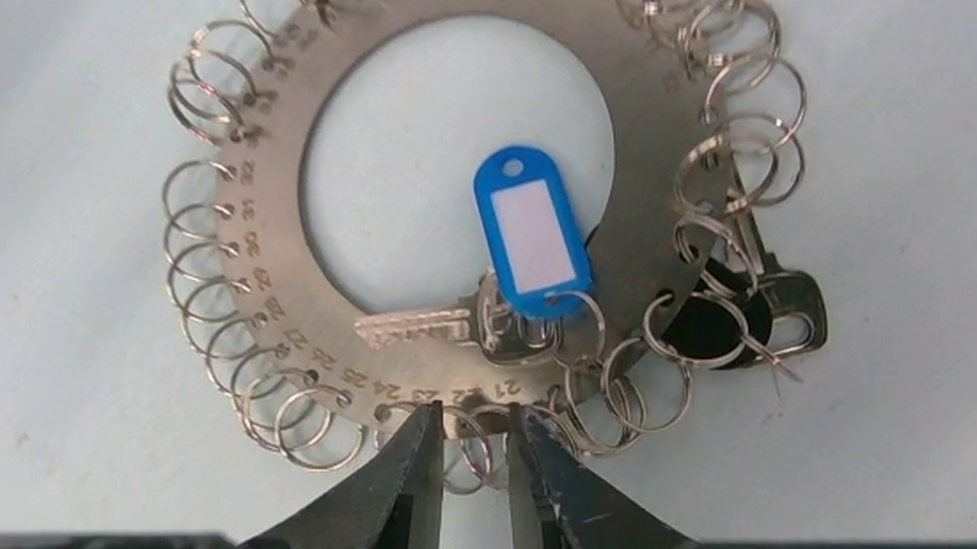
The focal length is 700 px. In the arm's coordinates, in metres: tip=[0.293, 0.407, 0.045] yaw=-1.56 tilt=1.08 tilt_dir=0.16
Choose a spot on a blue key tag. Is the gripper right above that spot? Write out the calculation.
Blue key tag: pixel (536, 248)
Where the gripper would land: (501, 427)
Error right in the picture ~ 0.010 m
Error up in the picture ~ 0.044 m
Picture right, in the arm's axes = (cos(yaw), sin(yaw)) = (cos(-1.56), sin(-1.56)) = (0.011, -1.000)
Picture up, in the arm's axes = (-sin(yaw), cos(yaw)) = (1.000, 0.011)
Move = error right * picture right + error up * picture up = 0.010 * (0.011, -1.000) + 0.044 * (1.000, 0.011) = (0.044, -0.010) m
Target = tip + move = (0.293, 0.407) + (0.044, -0.010) = (0.337, 0.397) m
Distance to move = sqrt(0.044**2 + (-0.010)**2) = 0.045 m
Lined up (within 0.02 m)? 0.045 >= 0.02, so no
